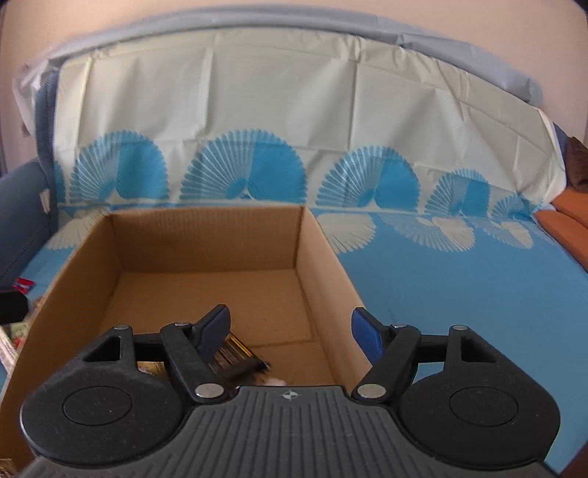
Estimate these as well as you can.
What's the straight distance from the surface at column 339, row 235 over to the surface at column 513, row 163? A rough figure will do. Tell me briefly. It's about 696 mm.
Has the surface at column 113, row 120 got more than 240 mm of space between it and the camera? yes
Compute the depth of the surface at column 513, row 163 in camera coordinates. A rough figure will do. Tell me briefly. Close to 652 mm.
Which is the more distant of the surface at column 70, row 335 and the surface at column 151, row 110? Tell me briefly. The farther one is the surface at column 151, row 110.
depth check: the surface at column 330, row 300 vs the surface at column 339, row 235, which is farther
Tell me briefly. Farther: the surface at column 339, row 235
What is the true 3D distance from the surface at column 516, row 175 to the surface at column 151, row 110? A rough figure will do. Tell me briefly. 1070 mm
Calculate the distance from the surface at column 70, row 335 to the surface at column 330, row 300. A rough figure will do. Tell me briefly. I get 242 mm.
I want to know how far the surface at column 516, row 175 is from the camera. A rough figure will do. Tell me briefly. Approximately 668 mm.
